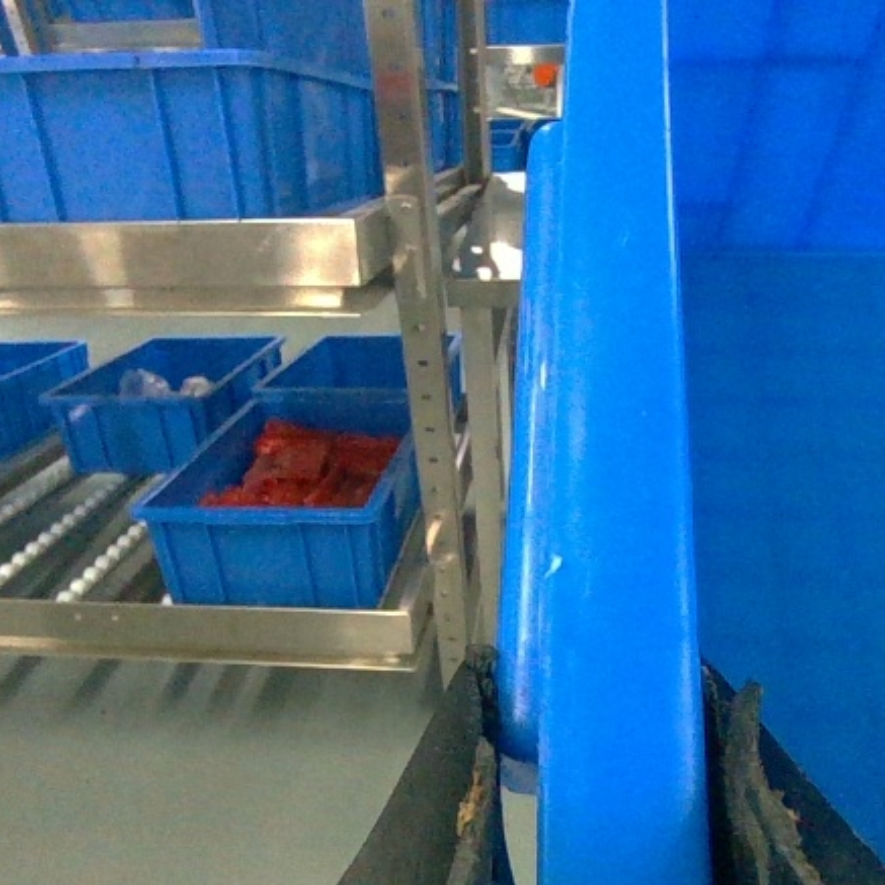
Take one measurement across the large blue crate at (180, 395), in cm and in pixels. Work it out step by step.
Actual size ≈ 48.4 cm
Edge pixels: (69, 451), (281, 345)
Size in pixels = √((281 - 69)² + (451 - 345)²) = 237 px
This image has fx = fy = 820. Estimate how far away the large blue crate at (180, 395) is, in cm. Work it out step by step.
Depth = focal length × actual size / size in pixels = 820 × 48.4 / 237 = 167.5 cm
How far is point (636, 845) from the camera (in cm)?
6.9
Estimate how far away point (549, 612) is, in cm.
8.1
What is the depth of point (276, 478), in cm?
134.0
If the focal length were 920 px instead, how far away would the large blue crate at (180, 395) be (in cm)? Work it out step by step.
Depth = focal length × actual size / size in pixels = 920 × 48.4 / 237 = 187.9 cm
